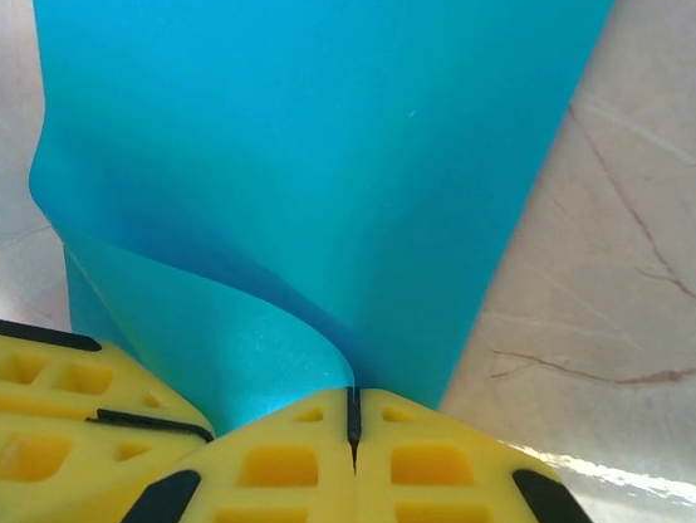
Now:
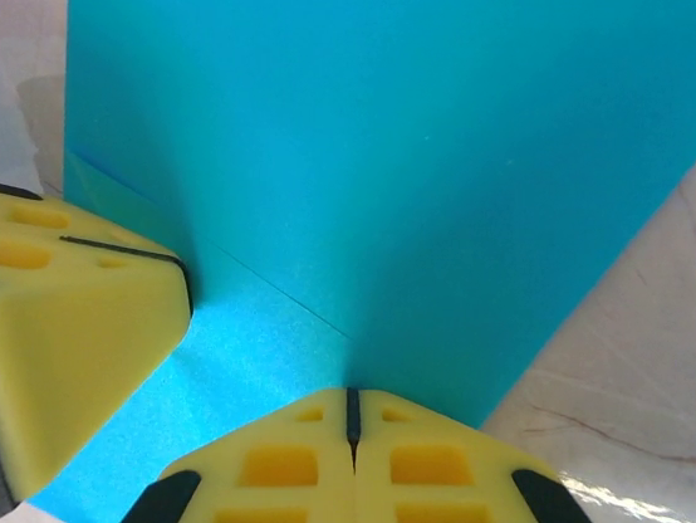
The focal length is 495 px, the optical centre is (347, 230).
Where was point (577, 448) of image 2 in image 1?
[540, 386]
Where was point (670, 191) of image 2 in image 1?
[564, 118]
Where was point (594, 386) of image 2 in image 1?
[542, 321]
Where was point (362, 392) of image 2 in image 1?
on the gripper
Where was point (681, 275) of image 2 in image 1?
[593, 198]
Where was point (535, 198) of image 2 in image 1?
[451, 146]
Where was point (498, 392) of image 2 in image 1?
[458, 342]
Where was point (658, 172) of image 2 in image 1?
[550, 102]
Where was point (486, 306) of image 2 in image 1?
[431, 258]
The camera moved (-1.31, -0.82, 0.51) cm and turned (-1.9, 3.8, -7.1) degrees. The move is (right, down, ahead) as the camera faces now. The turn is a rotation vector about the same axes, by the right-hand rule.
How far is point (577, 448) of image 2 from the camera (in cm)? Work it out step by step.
Same point in image 1: (540, 386)
Lens distortion: small
Without the rotation = (540, 386) rotated by (1.9, -3.8, 7.1) degrees = (482, 385)
Parallax in x = 482 - 577 = -95 px
Pixels from centre = 482 - 347 = 135 px
Depth = (focal length * move right - pixels from centre * move ahead) / parallax = (495 * (-1.31) - 135 * 0.51) / (-95) = (-648.45 - 68.85) / (-95) = -717.3 / (-95) = 7.6 cm
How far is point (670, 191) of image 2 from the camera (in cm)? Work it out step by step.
Same point in image 1: (564, 118)
Lens distortion: small
Without the rotation = (564, 118) rotated by (1.9, -3.8, 7.1) degrees = (540, 129)
Parallax in x = 540 - 670 = -130 px
Pixels from centre = 540 - 347 = 193 px
Depth = (focal length * move right - pixels from centre * move ahead) / parallax = (495 * (-1.31) - 193 * 0.51) / (-130) = (-648.45 - 98.43) / (-130) = -746.88 / (-130) = 5.7 cm
